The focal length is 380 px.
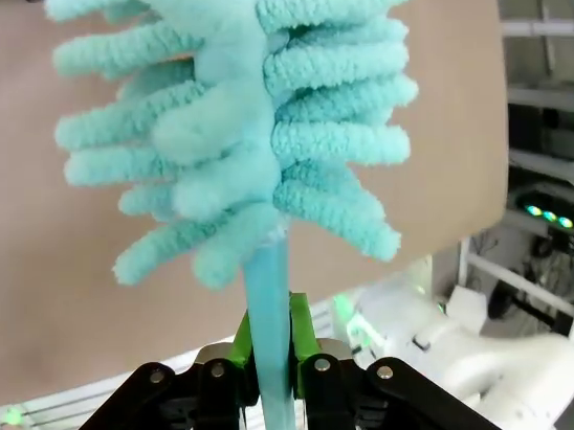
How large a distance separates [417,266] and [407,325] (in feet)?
0.535

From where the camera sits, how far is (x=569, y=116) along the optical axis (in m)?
1.601

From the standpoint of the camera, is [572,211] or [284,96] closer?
[284,96]

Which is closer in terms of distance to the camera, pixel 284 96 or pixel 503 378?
pixel 284 96

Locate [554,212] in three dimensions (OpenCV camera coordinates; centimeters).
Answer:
(140.7, -2.2, 165.3)

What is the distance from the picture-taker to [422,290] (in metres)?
0.703

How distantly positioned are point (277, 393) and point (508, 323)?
2915 millimetres

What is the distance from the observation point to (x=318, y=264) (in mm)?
452

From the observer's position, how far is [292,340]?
11.9 centimetres

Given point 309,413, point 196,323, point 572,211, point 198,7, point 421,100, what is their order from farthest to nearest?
point 572,211
point 421,100
point 196,323
point 309,413
point 198,7

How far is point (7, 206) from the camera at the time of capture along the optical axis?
11.32 inches

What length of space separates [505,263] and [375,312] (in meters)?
2.017

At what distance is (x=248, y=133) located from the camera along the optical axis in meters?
0.083

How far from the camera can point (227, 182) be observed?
0.263ft

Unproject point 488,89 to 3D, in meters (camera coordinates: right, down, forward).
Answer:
(0.302, -0.189, 0.493)

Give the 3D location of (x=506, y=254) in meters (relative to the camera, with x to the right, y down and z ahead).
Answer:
(1.427, 0.248, 2.180)

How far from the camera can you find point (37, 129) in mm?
283

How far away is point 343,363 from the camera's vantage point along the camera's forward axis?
0.357ft

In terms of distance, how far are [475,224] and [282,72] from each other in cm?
56.6

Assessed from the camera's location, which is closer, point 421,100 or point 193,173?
point 193,173

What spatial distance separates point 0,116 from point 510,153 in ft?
5.729

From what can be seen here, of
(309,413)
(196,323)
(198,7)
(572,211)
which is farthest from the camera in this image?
(572,211)

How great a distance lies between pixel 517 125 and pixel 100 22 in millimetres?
1886
